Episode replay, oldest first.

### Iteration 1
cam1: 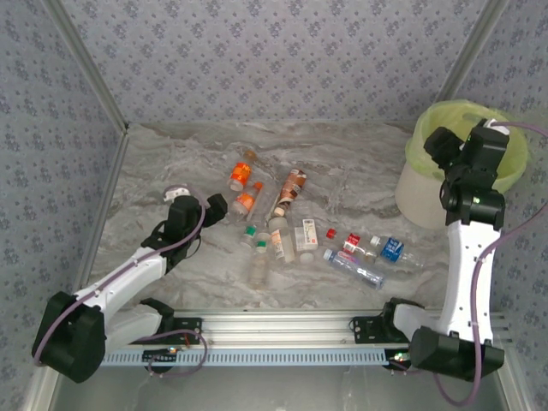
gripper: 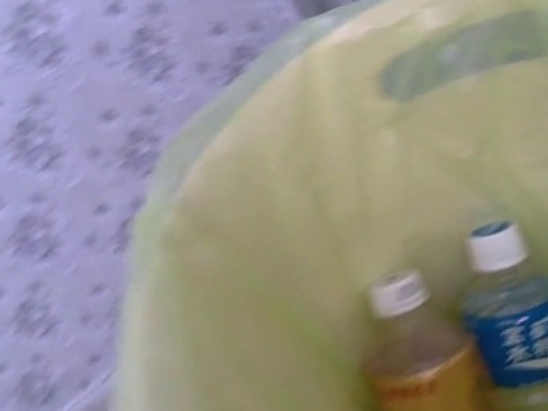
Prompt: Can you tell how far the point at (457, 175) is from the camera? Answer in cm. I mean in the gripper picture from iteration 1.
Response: 33.6 cm


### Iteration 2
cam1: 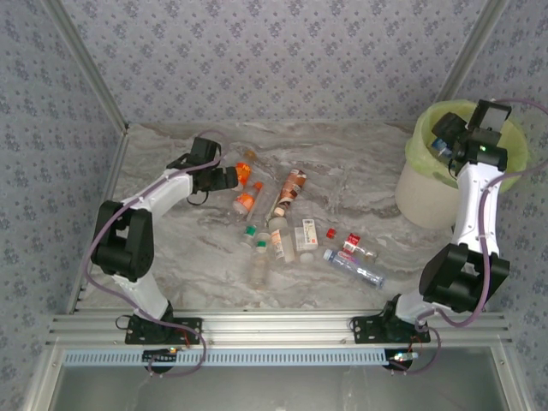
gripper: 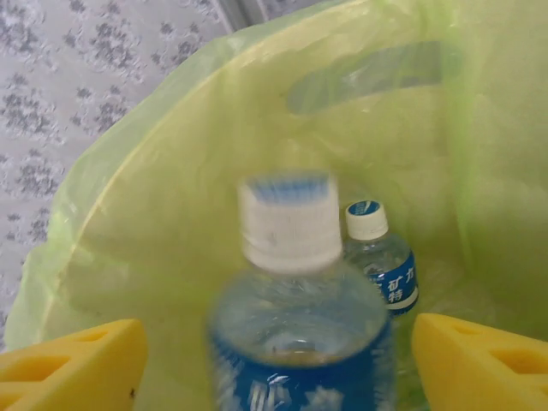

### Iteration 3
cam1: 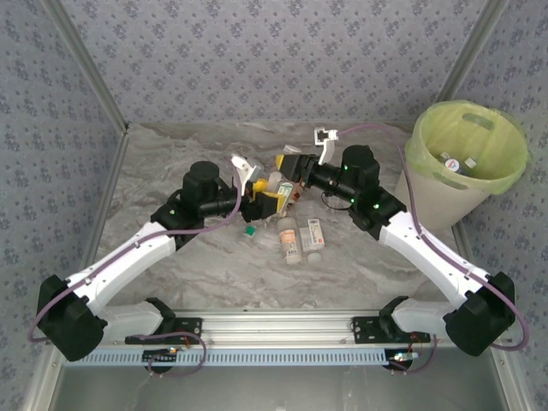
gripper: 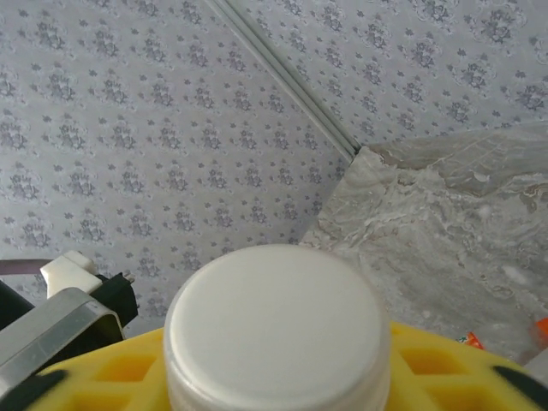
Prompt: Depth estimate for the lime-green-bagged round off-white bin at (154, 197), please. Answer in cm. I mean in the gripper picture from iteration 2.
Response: 15.9 cm

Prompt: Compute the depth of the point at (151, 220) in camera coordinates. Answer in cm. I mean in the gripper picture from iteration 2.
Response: 16.1 cm

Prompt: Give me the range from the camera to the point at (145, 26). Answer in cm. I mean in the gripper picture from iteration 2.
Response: 35.6 cm

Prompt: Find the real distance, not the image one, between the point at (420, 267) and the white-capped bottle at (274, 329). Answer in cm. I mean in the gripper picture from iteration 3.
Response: 49.2 cm

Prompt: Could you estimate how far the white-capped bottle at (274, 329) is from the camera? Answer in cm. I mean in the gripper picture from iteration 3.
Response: 5.6 cm

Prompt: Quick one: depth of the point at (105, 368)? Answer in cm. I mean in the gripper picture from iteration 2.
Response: 7.4 cm

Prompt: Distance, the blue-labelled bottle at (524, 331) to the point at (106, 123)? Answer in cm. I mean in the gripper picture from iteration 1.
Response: 36.5 cm

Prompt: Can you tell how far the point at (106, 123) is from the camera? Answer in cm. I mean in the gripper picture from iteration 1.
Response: 53.1 cm

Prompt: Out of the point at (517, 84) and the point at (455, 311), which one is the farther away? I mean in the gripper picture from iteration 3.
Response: the point at (517, 84)

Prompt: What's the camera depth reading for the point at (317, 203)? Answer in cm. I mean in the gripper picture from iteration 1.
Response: 31.5 cm

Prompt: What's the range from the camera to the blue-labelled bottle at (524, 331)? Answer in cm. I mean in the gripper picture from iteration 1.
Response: 33.6 cm

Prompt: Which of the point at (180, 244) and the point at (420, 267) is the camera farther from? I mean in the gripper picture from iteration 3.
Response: the point at (180, 244)

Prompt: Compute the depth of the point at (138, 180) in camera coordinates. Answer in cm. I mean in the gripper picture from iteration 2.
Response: 15.0 cm

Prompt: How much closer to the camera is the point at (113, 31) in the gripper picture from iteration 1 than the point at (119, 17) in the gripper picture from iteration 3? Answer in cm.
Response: 12.6 cm

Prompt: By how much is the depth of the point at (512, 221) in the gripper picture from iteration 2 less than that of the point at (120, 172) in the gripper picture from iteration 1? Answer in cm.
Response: 33.9 cm

